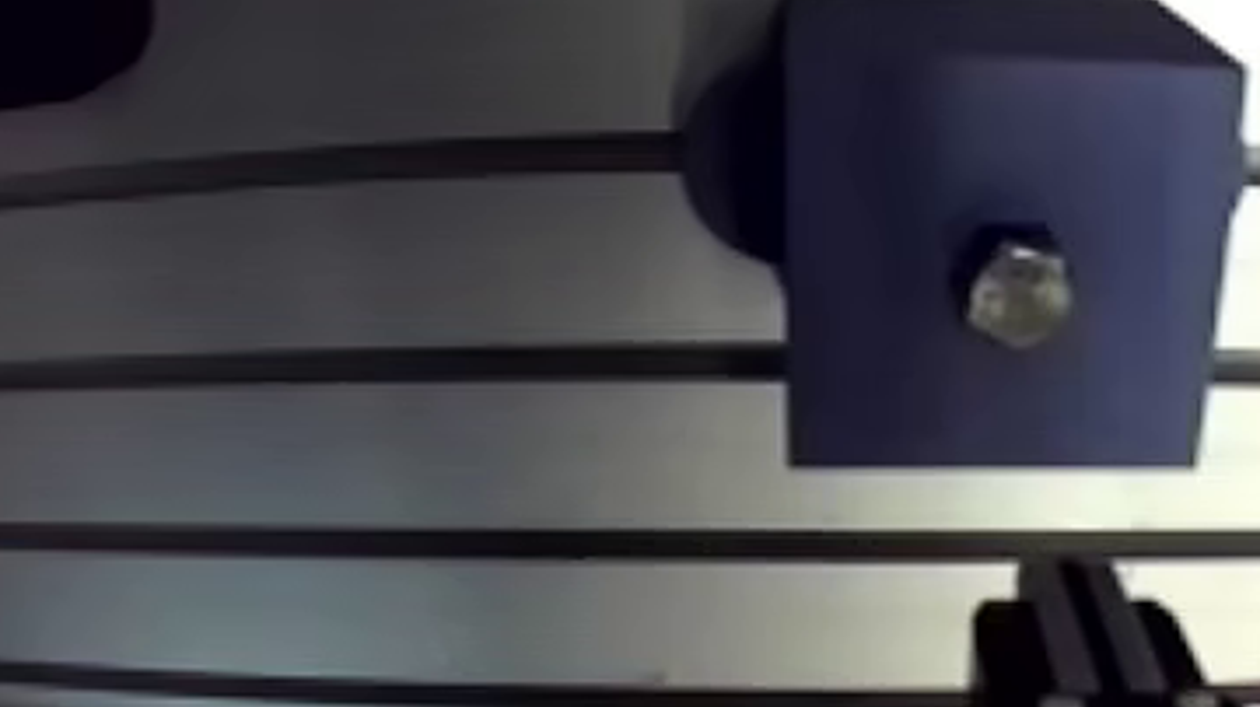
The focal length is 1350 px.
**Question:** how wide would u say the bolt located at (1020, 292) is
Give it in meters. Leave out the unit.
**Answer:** 0.016

